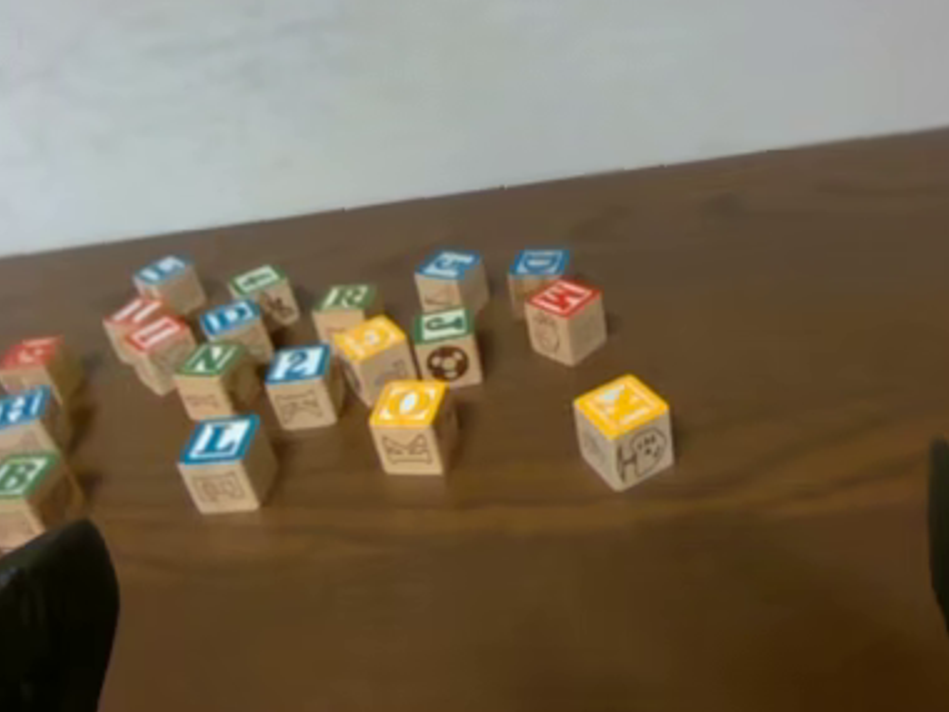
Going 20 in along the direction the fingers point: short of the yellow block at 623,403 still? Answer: no
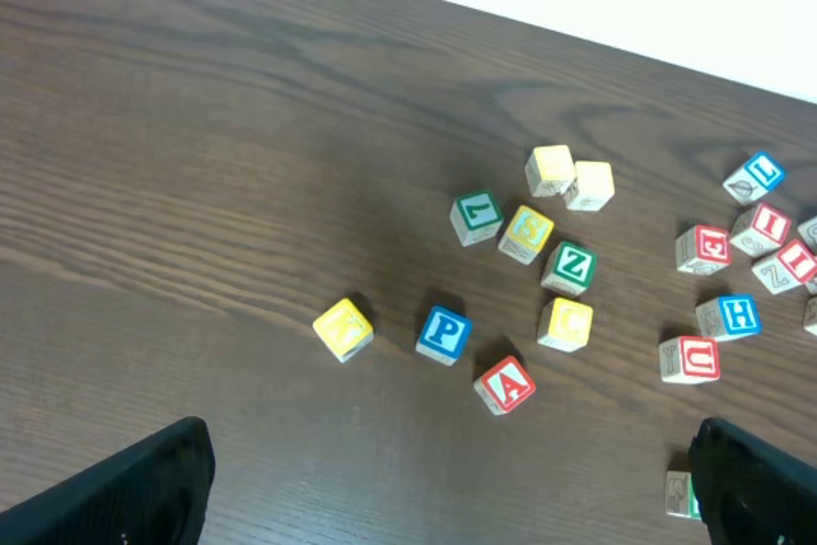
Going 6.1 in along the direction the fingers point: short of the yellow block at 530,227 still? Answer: yes
